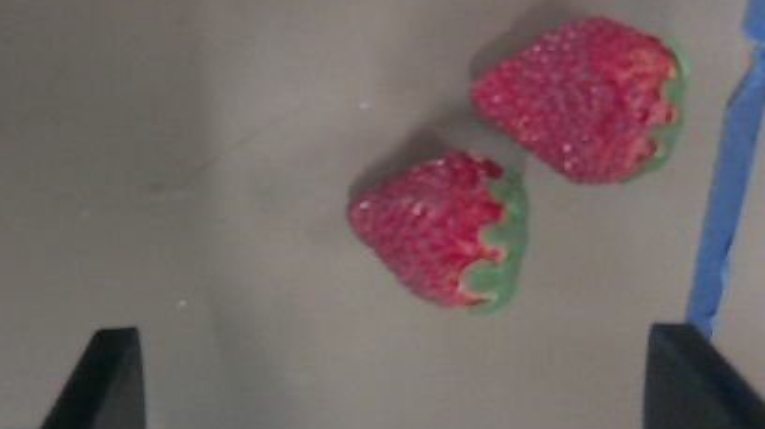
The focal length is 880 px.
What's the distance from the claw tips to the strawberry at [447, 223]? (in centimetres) 2.5
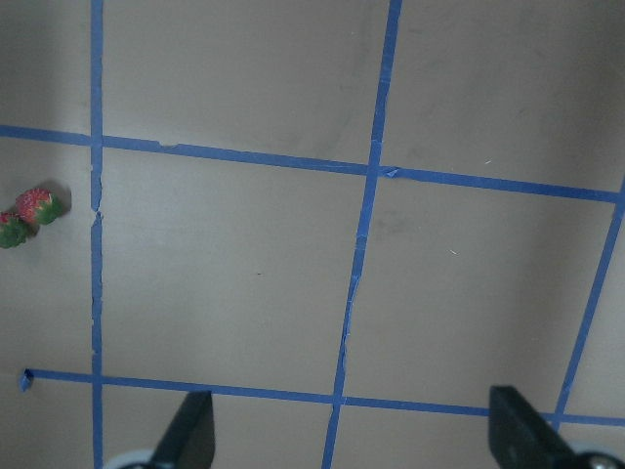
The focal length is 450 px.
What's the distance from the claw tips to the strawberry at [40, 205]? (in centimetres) 33.8
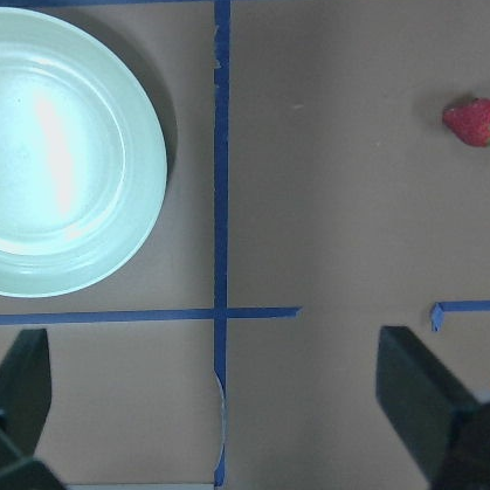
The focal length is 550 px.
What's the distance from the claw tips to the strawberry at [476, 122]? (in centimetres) 27.0
